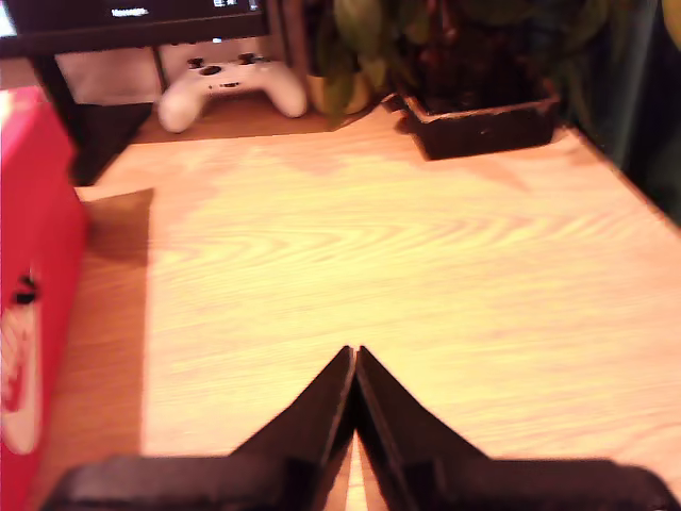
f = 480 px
(1) For this image, determine the depth of the shoebox. Use a full sentence.
Solution: From the viewpoint of this photo, the shoebox is 26.4 centimeters away.
(2) Compute the norm of the vector from the spot at x=608, y=358 to the spot at x=425, y=79. Use a full sentence.
Solution: The straight-line distance between the spot at x=608, y=358 and the spot at x=425, y=79 is 30.7 centimeters.
(3) Where in the image can you see the white game controller?
Solution: x=229, y=86
(4) Need to know how much deeper the spot at x=99, y=141 is than the spot at x=54, y=435. Use a full sentence.
Solution: Behind the spot at x=54, y=435, at a greater camera distance, sits the spot at x=99, y=141, by 27.4 centimeters.
(5) How far from the spot at x=180, y=200 is the potted plant seen at x=479, y=95? Use a full sentence.
Solution: The segment joining the potted plant seen at x=479, y=95 and the spot at x=180, y=200 has a length of 29.6 centimeters.
